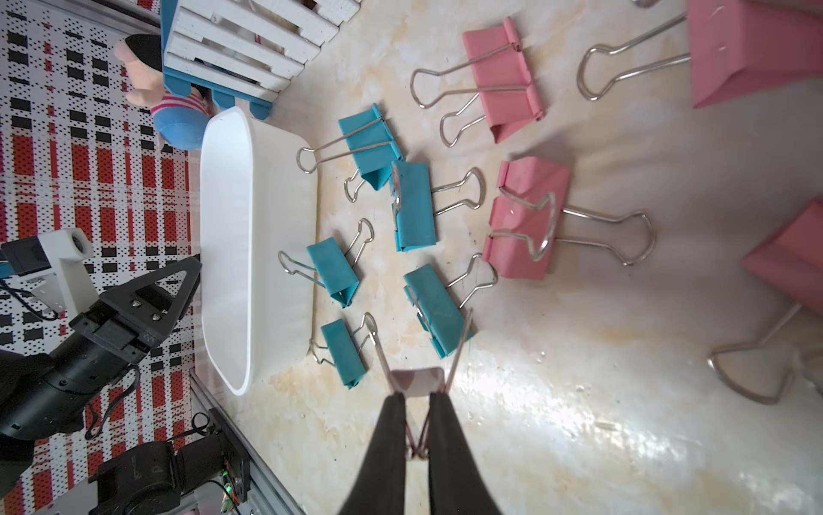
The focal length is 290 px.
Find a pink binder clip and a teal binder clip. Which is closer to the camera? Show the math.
Pink binder clip: at (533, 181), depth ≈ 12.4 cm
Teal binder clip: at (338, 277), depth ≈ 23.5 cm
Comparison: 12.4 < 23.5
Closer: pink binder clip
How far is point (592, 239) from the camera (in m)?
0.129
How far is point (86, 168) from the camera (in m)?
0.599
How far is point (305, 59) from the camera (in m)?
0.284
